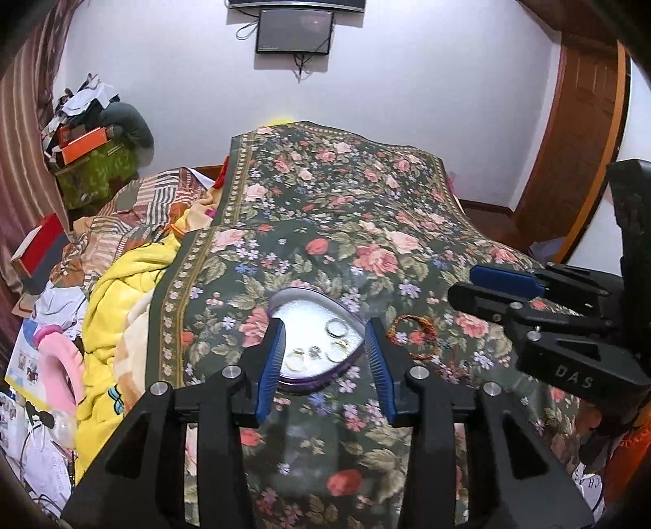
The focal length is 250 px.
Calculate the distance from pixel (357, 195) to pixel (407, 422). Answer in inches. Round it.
21 inches

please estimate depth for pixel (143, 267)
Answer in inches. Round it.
13 inches

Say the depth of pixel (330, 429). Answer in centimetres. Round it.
17 centimetres

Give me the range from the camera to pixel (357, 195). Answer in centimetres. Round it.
55 centimetres

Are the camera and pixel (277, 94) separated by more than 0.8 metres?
Yep

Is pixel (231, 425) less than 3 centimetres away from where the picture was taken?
Nope

